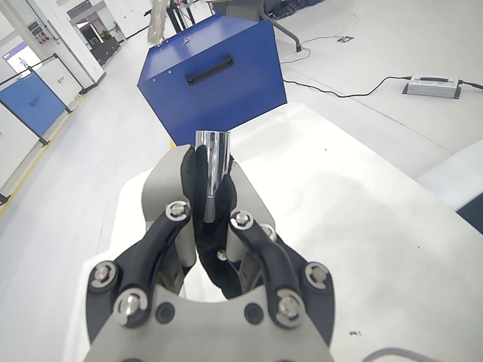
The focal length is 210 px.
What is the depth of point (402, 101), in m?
1.243
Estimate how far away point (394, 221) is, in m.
0.289
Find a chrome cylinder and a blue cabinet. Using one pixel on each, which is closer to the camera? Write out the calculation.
Chrome cylinder: pixel (212, 158), depth ≈ 11.1 cm
Blue cabinet: pixel (216, 86), depth ≈ 61.0 cm
Comparison: 11.1 < 61.0
Closer to the camera: chrome cylinder
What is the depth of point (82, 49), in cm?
518.1
